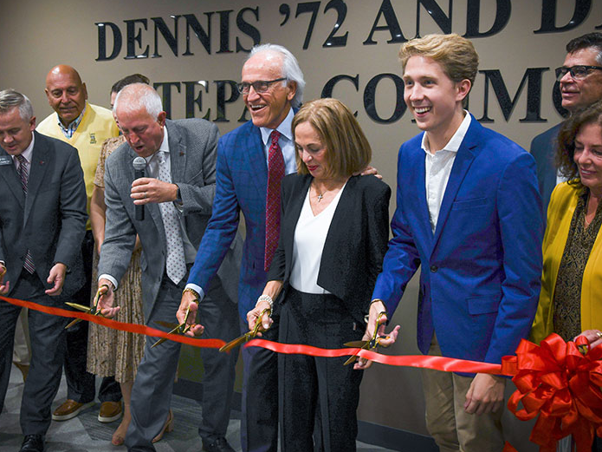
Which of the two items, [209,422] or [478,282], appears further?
[209,422]

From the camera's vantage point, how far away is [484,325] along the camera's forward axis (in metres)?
2.18

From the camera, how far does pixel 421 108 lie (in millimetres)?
2140

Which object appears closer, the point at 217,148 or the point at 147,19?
the point at 217,148

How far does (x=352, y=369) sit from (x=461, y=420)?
393mm

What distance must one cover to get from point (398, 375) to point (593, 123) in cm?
202

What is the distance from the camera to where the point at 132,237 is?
3.20 meters

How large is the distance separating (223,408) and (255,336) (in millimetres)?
1270

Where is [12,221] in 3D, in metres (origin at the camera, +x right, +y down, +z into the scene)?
(-1.49, -0.02, 3.42)

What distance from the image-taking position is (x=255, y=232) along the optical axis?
282 centimetres

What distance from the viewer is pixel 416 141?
2.35m

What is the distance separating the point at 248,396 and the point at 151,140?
1200mm

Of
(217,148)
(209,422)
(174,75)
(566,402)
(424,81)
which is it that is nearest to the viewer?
(566,402)

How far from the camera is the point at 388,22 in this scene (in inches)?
135

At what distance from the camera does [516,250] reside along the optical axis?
2.04 metres

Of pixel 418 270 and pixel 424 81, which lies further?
pixel 418 270

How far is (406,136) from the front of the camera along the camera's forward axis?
11.4 ft

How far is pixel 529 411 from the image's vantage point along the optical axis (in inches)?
71.0

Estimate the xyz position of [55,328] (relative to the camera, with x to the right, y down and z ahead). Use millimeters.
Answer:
(-1297, 541, 3521)

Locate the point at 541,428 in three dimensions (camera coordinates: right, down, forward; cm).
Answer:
(62, 52, 180)

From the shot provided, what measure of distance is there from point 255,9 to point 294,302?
2.13 m

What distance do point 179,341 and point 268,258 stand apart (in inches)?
20.4

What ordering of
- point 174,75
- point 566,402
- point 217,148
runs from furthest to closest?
point 174,75 → point 217,148 → point 566,402
